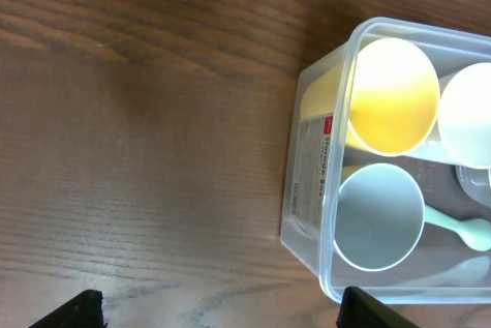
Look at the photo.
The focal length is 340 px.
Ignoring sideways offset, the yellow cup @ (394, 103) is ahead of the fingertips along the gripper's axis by 186 mm.
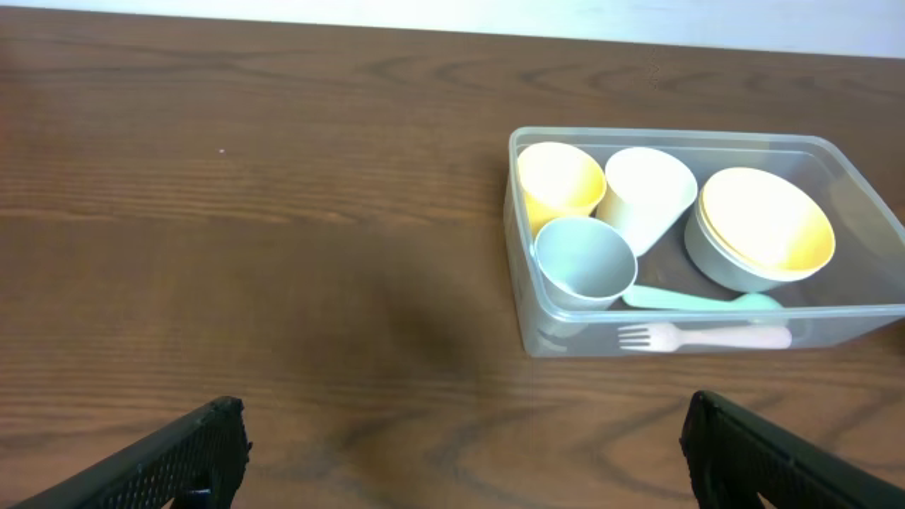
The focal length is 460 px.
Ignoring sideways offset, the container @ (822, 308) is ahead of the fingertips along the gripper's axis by 211 mm.
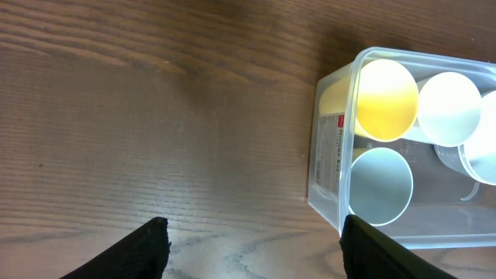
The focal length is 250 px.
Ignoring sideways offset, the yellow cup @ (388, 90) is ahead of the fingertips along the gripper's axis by 178 mm.
